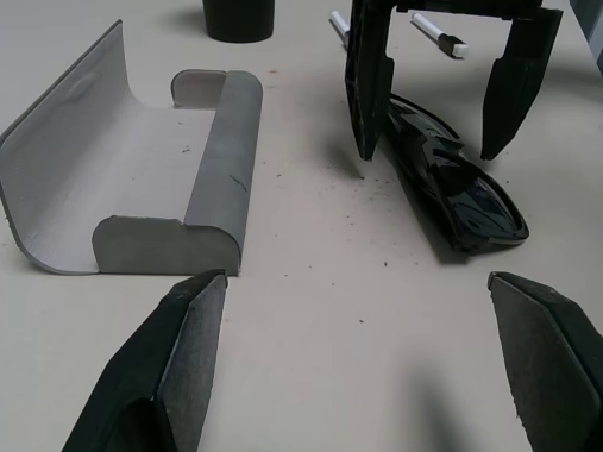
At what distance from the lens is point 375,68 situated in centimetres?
21.4

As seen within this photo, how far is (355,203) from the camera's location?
226mm

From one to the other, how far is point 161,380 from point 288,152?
19.8 cm

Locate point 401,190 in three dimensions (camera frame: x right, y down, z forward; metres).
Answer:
(0.051, -0.018, 0.236)

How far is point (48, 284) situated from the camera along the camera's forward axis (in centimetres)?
18.2

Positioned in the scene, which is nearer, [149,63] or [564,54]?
[149,63]

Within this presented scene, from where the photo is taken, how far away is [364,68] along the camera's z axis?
0.215 m

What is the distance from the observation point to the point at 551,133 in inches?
11.28

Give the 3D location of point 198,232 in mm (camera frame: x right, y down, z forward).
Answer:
(-39, 3, 178)

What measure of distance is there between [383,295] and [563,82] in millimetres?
279

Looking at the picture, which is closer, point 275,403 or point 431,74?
point 275,403

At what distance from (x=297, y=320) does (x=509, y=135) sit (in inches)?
6.01

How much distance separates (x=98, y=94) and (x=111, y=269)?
10.7 centimetres

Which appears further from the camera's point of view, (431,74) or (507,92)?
(431,74)

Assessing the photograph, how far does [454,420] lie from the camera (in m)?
0.139

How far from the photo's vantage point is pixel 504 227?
0.657 feet

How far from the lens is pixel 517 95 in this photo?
22.7 centimetres

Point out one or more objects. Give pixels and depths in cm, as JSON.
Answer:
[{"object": "white pen", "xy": [438, 37], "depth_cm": 41.4}]
